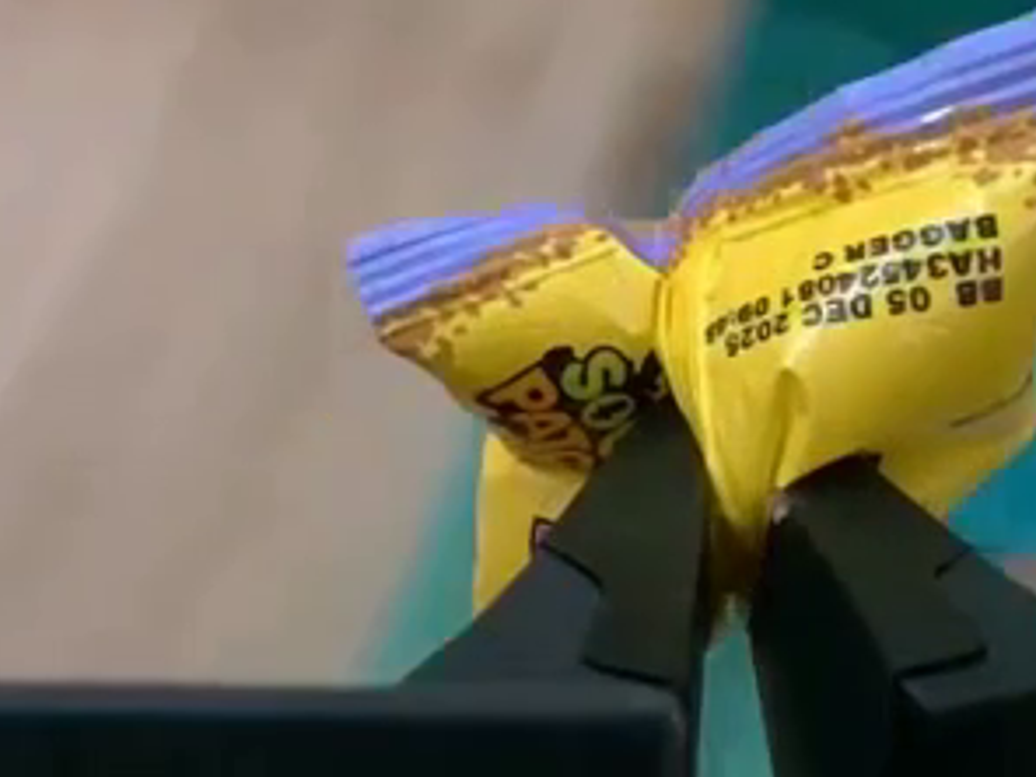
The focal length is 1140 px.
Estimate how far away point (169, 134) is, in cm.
34.6
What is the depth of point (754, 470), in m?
0.089
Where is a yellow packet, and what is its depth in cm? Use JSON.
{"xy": [866, 271], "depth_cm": 9.4}
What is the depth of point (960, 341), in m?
0.092
